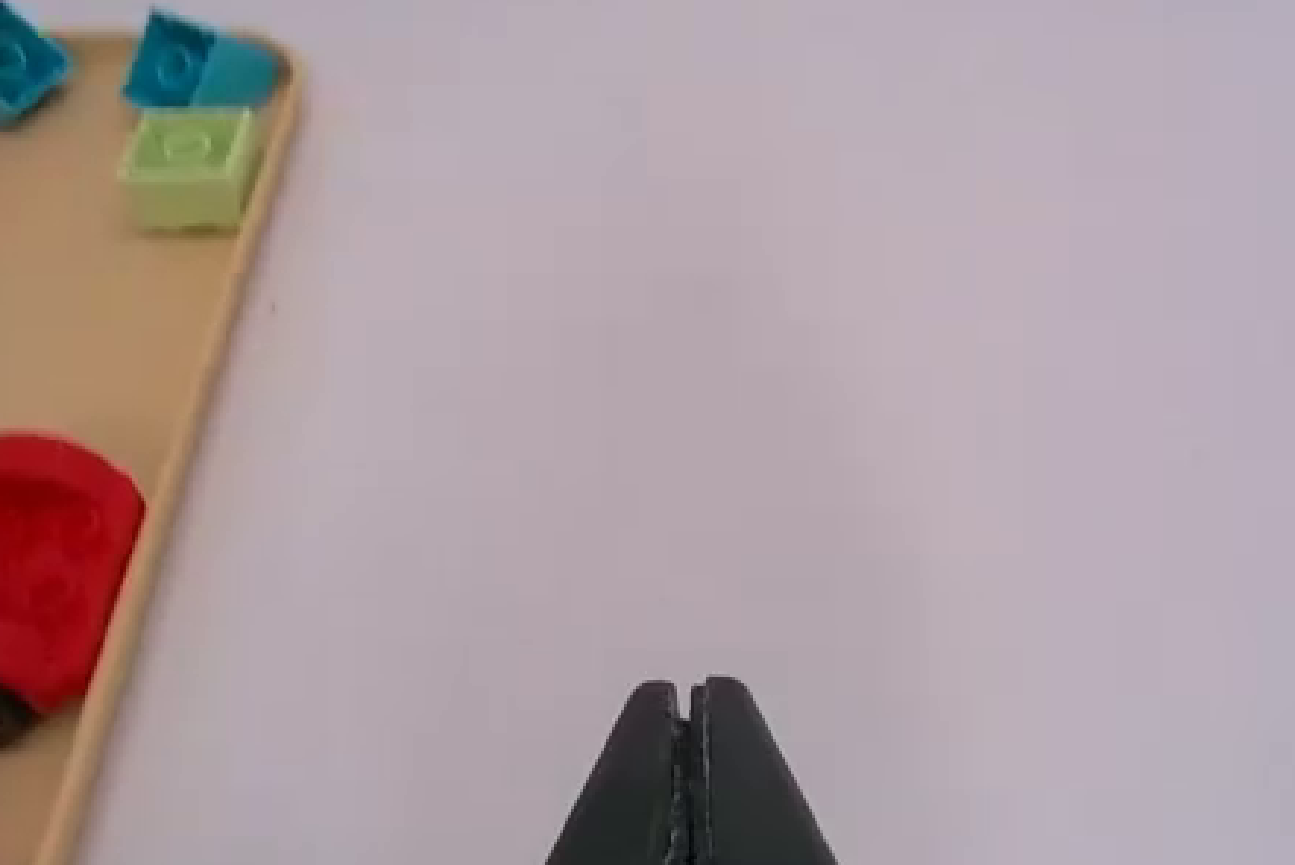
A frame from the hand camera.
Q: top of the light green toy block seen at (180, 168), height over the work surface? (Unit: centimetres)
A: 2.3
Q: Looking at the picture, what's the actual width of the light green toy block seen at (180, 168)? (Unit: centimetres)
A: 3.7
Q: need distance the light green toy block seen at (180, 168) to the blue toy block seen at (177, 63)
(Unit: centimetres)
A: 5.9
